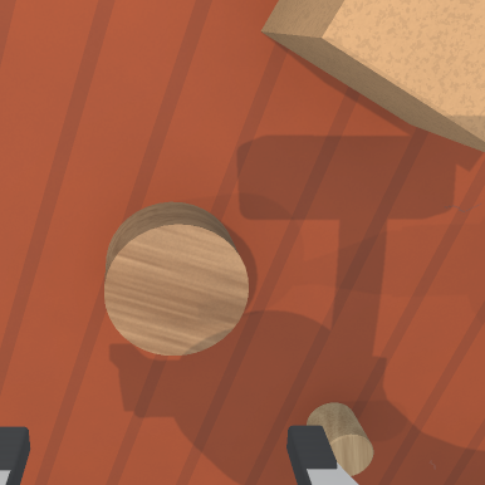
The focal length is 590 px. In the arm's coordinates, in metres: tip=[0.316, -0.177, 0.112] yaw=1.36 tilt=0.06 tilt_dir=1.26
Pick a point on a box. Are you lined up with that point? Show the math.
Box: at (437, 33)
Spot straight below the gripper: (148, 324)
Gap right in the picture ≈ 0.061 m
Gap up in the picture ≈ 0.089 m
Picture right, in the arm's axes = (cos(yaw), sin(yaw)) = (cos(1.36), sin(1.36)) = (0.209, 0.978)
Picture up, in the arm's axes = (-sin(yaw), cos(yaw)) = (-0.978, 0.209)
Move = gap right × picture right + gap up × picture up = 0.061 × (0.209, 0.978) + 0.089 × (-0.978, 0.209) = (-0.074, 0.078) m
Target = tip + move = (0.316, -0.177) + (-0.074, 0.078) = (0.242, -0.099) m
Length of the move = √((-0.074)² + 0.078²) = 0.108 m
Lined up (within 0.02 m)? 0.108 ≥ 0.02, so no
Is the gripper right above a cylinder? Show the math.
Cylinder: at (174, 279)
Spot straight below the gripper: (148, 324)
Gap right in the picture ≈ 0.008 m
Gap up in the picture ≈ 0.016 m
Picture right, in the arm's axes = (cos(yaw), sin(yaw)) = (cos(1.36), sin(1.36)) = (0.209, 0.978)
Picture up, in the arm's axes = (-sin(yaw), cos(yaw)) = (-0.978, 0.209)
Move = gap right × picture right + gap up × picture up = 0.008 × (0.209, 0.978) + 0.016 × (-0.978, 0.209) = (-0.014, 0.011) m
Target = tip + move = (0.316, -0.177) + (-0.014, 0.011) = (0.302, -0.166) m
Length of the move = √((-0.014)² + 0.011²) = 0.018 m
Lined up (within 0.02 m)? 0.018 < 0.02, so yes
